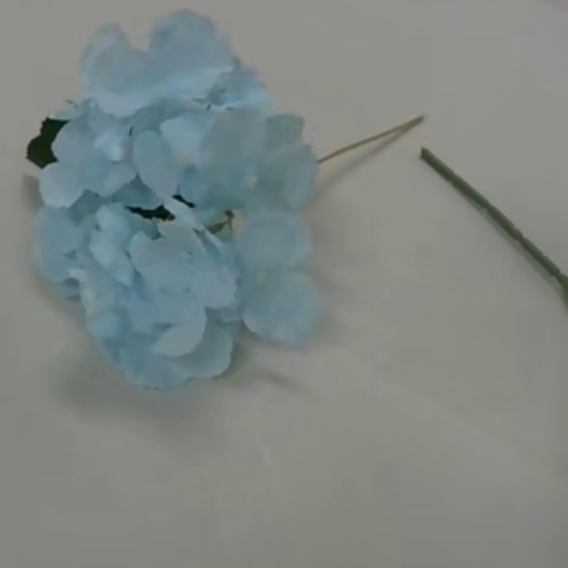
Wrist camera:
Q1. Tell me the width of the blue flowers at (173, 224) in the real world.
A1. 0.13 meters

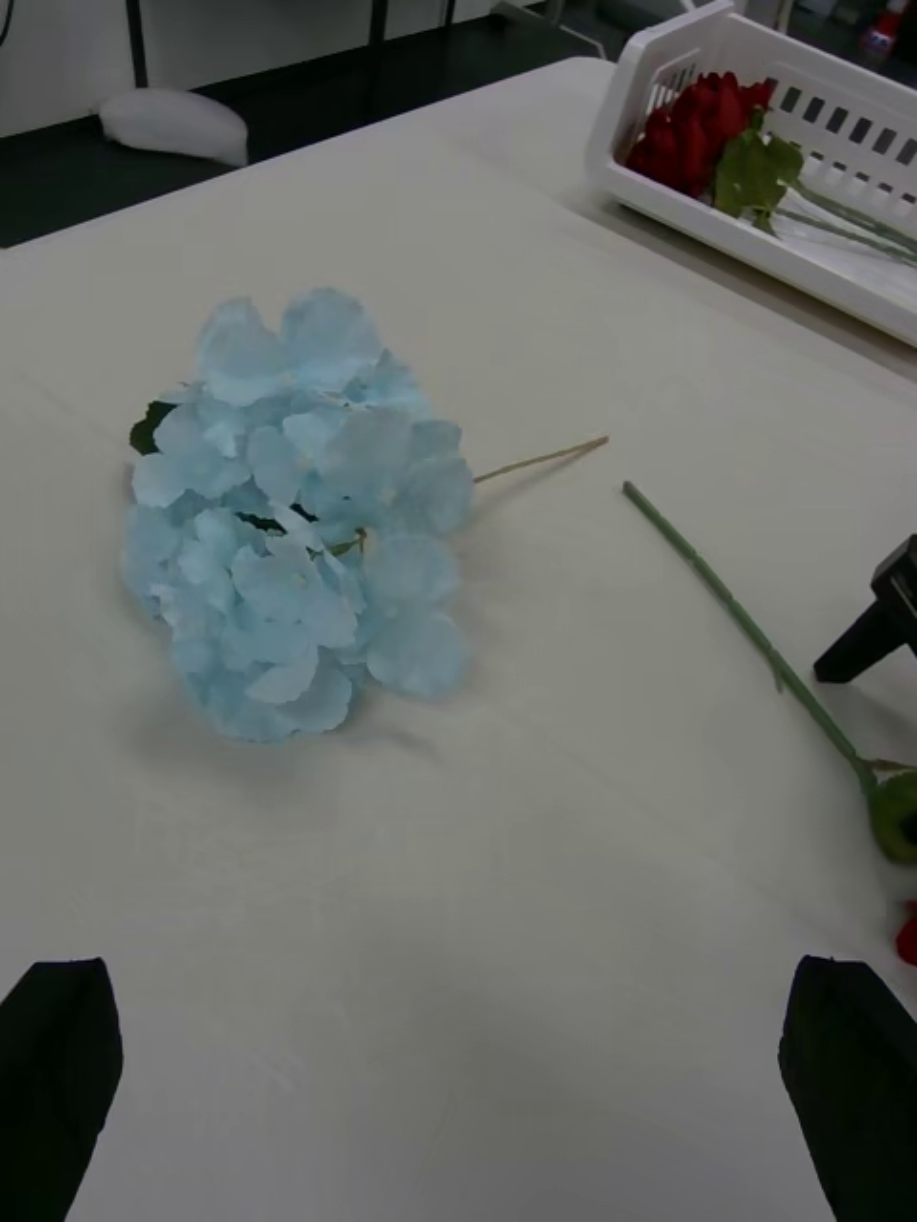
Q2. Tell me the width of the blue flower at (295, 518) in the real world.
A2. 0.14 meters

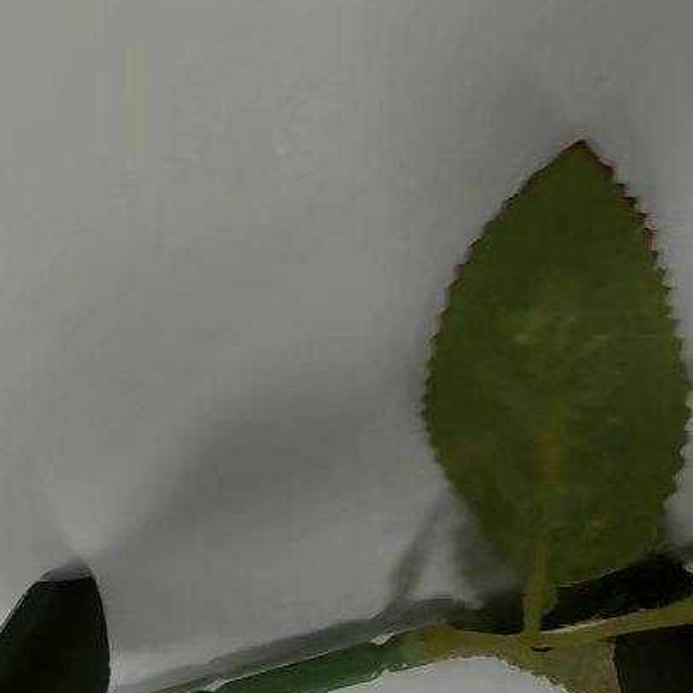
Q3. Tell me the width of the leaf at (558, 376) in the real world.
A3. 0.04 meters

